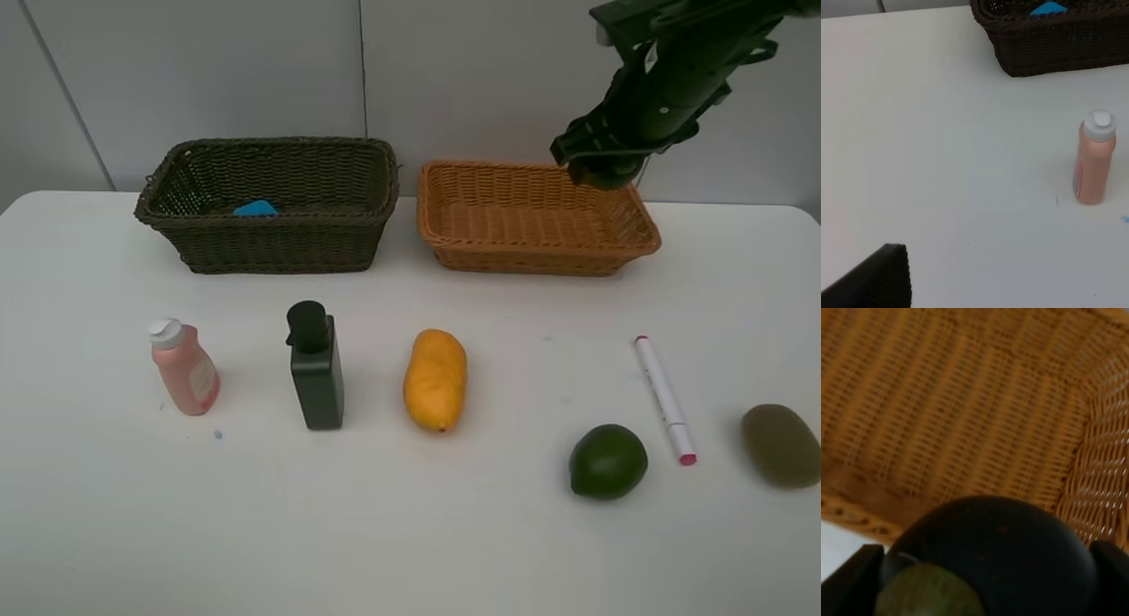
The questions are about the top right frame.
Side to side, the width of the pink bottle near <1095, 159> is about 0.032 m.
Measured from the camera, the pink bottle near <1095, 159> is 0.358 m away.
